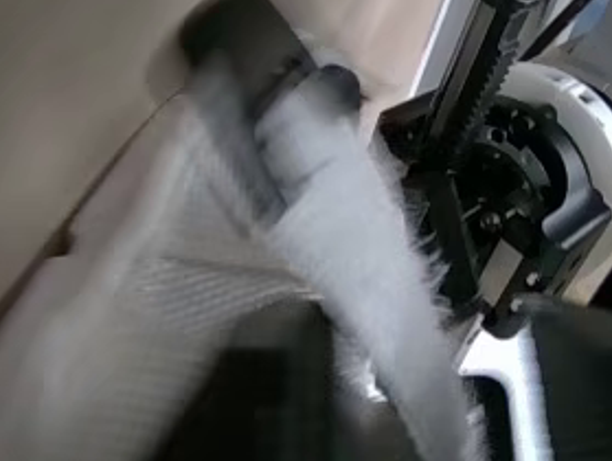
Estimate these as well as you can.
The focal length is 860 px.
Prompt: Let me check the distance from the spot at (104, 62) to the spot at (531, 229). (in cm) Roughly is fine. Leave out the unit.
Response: 13

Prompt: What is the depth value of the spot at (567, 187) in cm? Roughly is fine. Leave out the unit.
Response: 21

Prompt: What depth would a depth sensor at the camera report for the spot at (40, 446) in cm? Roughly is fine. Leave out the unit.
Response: 9

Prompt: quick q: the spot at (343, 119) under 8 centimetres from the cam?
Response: no

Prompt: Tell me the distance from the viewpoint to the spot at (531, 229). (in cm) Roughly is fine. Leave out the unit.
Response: 20

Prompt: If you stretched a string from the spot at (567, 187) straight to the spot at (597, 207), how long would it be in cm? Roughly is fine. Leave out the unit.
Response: 1

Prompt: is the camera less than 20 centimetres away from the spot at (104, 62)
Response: yes

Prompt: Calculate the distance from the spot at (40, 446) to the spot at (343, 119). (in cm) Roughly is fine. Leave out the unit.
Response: 5

